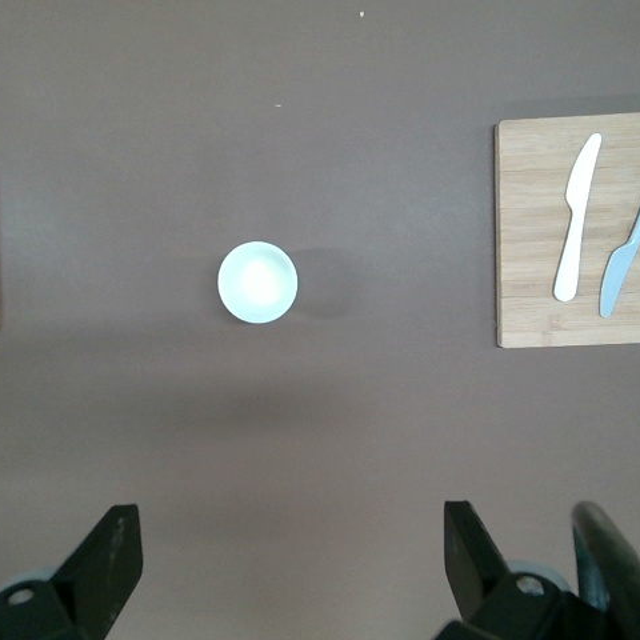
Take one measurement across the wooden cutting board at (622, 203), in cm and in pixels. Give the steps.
Actual size ≈ 23.8 cm
Opposite edges: (619, 115), (627, 341)
Apparent size = √((627 − 619)² + (341 − 115)²) = 226 px
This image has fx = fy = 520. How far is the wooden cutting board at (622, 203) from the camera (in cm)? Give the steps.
Distance = focal length × actual size / apparent size = 520 × 23.8 / 226 = 54.8 cm
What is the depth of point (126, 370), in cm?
58.6
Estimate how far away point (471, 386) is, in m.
0.576
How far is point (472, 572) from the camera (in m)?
0.118
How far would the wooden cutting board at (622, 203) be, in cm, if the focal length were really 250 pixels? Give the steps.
Distance = focal length × actual size / apparent size = 250 × 23.8 / 226 = 26.3 cm
